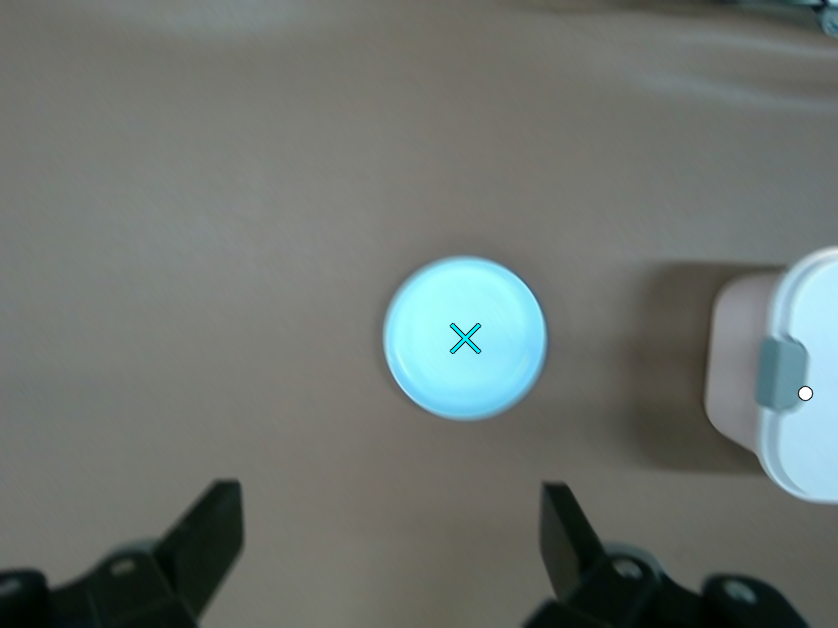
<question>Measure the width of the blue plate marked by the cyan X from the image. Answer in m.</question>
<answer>0.187 m.</answer>
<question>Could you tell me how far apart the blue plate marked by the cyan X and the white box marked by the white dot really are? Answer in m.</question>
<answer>0.335 m.</answer>
